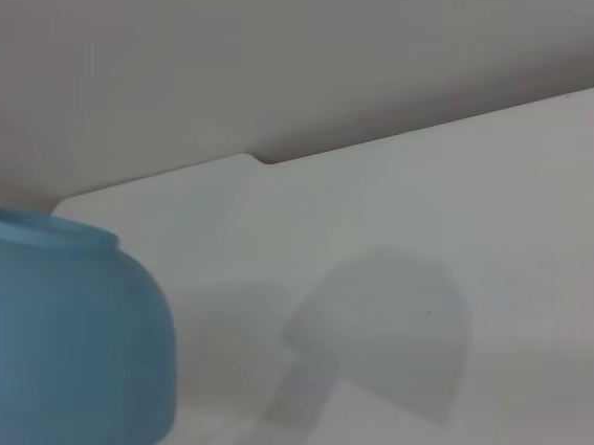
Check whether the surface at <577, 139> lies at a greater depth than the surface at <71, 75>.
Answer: no
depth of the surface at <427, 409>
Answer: 332 mm
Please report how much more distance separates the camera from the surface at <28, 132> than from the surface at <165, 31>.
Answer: 187 mm
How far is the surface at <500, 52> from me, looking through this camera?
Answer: 431 mm
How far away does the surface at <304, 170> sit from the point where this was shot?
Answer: 521 mm
